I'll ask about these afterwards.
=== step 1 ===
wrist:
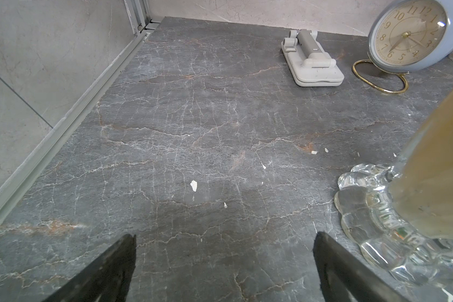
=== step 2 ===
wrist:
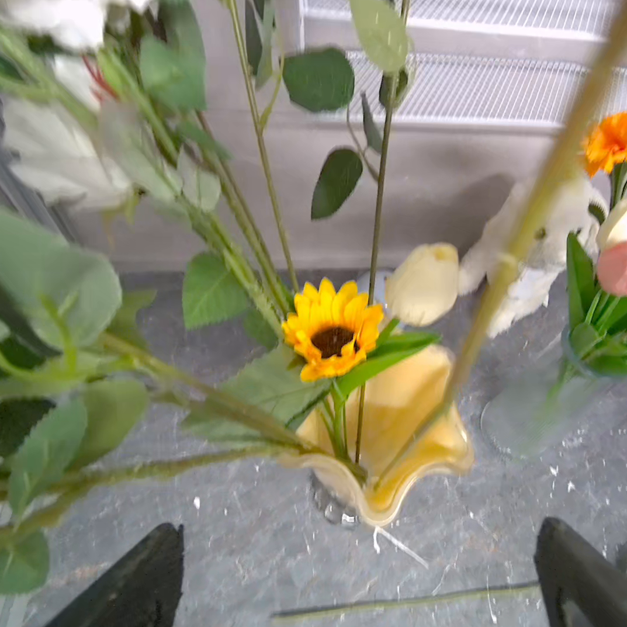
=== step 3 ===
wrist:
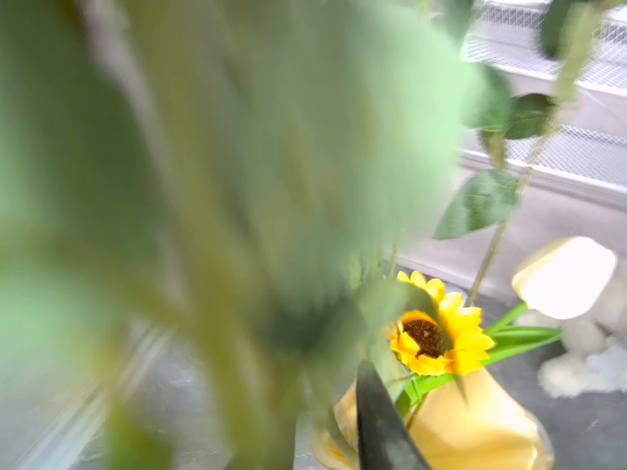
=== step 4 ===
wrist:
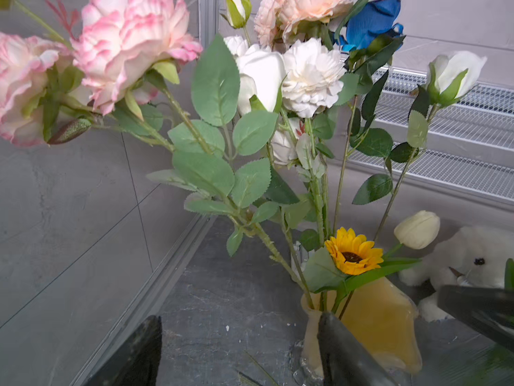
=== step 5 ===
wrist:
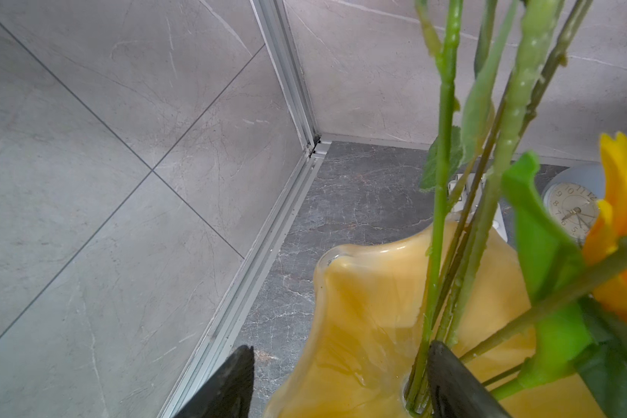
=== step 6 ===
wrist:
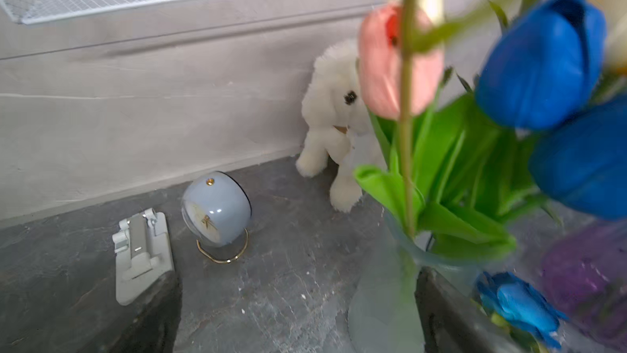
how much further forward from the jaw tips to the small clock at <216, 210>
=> 7 inches
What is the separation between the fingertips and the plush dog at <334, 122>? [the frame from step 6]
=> 11 inches
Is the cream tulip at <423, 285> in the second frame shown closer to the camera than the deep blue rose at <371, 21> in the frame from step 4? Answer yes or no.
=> yes
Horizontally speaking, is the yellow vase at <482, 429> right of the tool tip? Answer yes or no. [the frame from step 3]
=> yes
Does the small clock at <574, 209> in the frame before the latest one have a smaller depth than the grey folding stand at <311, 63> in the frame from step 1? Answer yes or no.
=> no
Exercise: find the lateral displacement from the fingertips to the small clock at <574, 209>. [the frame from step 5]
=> right 11 inches
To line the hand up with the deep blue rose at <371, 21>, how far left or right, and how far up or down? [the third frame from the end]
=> right 6 inches, then up 5 inches
